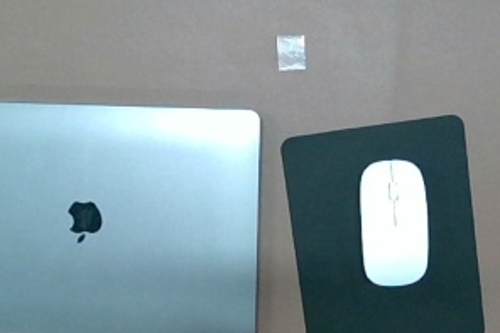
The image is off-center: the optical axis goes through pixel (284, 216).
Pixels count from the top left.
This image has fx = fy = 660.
Prompt: Where would the laptop be in the camera's coordinate system (x right, y down, z forward)? Give x, y, z in cm.
Response: (-17.0, 0.5, 58.4)

Prompt: Give the white mouse's coordinates in the camera frame, in cm, with axes x right, y down, z forward.
Response: (9.7, -2.8, 58.5)

Prompt: Identify the small pale scrap and give its position relative to the camera as x, y, z in cm, using the axes x right, y down, z forward.
Response: (0.6, -15.1, 57.3)

